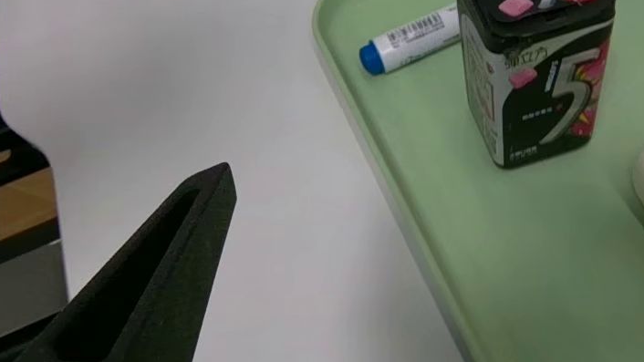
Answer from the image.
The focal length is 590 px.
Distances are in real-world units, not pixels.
The Euclidean distance from the spot at [115, 185] to the spot at [148, 245] measures 21 centimetres.
Between the spot at [327, 226] and the spot at [148, 245], the object deeper in the scene is the spot at [327, 226].
Going straight from the spot at [327, 226] to the spot at [594, 311] covers 11 centimetres.
